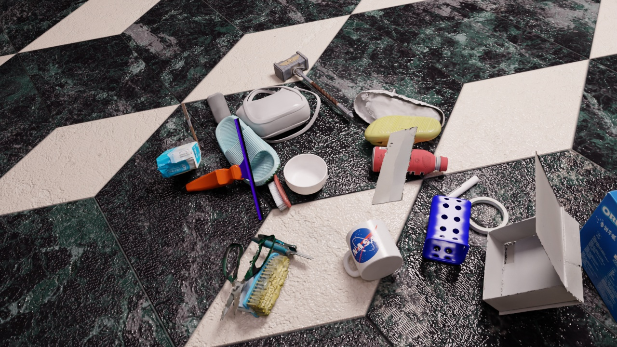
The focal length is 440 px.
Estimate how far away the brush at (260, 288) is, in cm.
91.7
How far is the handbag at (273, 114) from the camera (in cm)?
124.7
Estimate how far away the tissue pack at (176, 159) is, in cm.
111.6
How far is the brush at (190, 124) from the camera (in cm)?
115.0
